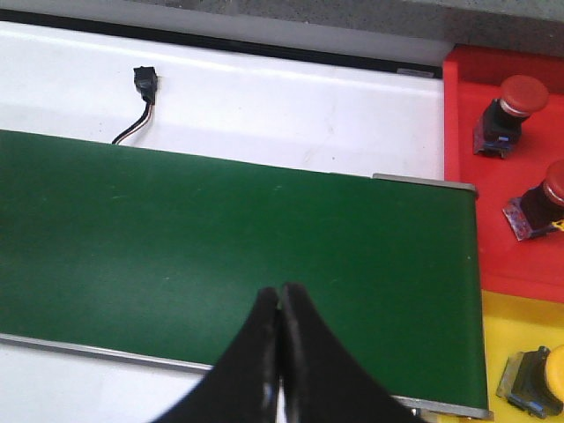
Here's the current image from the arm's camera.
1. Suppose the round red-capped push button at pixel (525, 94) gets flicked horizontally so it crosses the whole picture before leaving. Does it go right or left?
Left
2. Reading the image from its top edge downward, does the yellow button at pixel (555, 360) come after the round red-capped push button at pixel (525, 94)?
Yes
